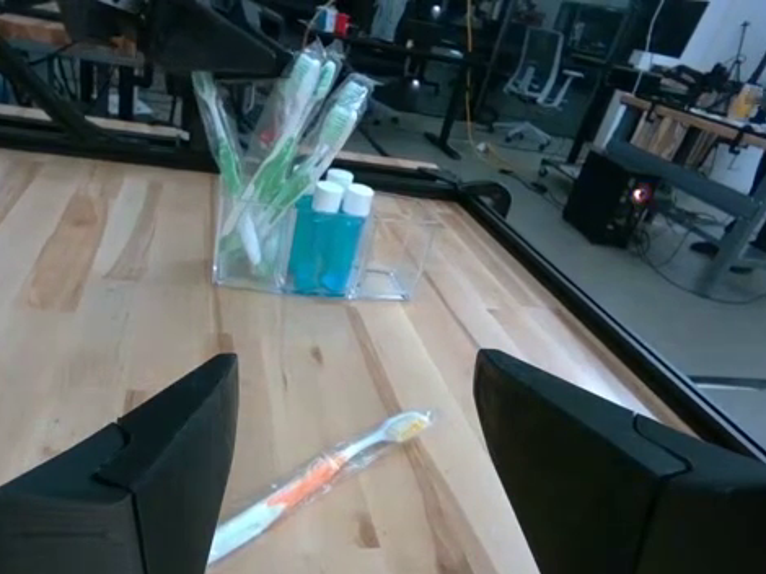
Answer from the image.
[request] How far is it, along the gripper's heading, from the fingertips to the wrapped orange toothbrush seen at x=321, y=473?
[reply] 138 mm
[request] How far above or below the gripper's pointing line does the wrapped orange toothbrush seen at x=321, y=473 sit in the in-hand camera?
[reply] Down 138 mm
[request] Side offset from my fingertips to the wrapped orange toothbrush seen at x=321, y=473?
[reply] Left 8 mm
